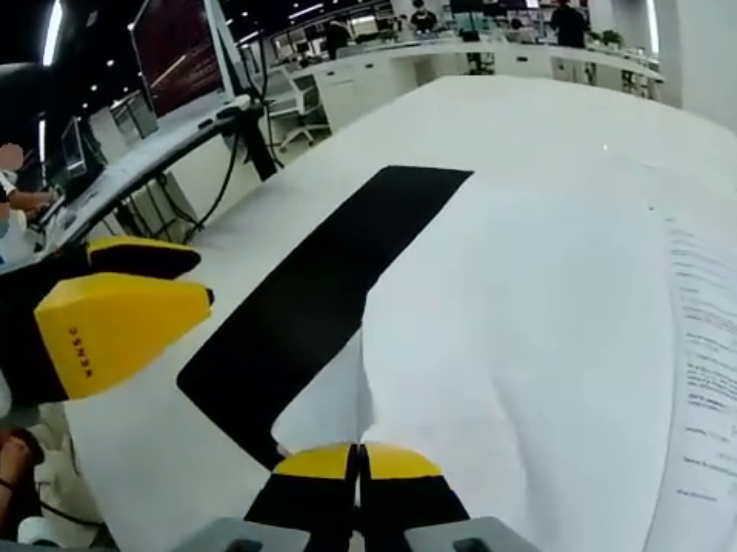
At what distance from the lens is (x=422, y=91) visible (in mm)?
712

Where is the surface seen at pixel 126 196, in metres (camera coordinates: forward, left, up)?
(0.253, 0.238, 0.087)

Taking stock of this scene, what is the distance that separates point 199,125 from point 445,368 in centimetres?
31.7

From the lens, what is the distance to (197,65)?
291 mm

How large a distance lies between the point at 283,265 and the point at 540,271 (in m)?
0.198

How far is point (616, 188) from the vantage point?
0.817 feet

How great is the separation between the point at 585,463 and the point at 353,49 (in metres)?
4.533

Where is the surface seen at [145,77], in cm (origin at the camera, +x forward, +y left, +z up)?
(41.1, 39.9, 38.2)

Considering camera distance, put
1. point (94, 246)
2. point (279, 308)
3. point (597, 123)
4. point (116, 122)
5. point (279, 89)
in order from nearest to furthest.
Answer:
1. point (94, 246)
2. point (279, 308)
3. point (597, 123)
4. point (279, 89)
5. point (116, 122)

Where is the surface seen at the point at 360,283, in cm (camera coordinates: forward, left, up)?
(22.6, 0.5, -0.5)

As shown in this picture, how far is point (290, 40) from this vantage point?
4158mm

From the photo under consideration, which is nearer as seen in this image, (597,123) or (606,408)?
(606,408)

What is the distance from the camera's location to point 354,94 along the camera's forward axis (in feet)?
7.517

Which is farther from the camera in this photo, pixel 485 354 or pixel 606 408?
pixel 485 354

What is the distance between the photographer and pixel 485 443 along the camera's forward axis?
0.397 ft

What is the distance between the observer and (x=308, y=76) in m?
2.534

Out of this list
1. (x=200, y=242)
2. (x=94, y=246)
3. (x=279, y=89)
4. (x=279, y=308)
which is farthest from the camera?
(x=279, y=89)

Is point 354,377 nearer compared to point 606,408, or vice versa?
point 606,408

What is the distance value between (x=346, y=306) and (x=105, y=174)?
0.474m

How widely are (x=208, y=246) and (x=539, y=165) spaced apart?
14.93 inches

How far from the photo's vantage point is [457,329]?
174 millimetres

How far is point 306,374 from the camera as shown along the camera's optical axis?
178mm

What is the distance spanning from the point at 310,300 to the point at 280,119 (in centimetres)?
323.5
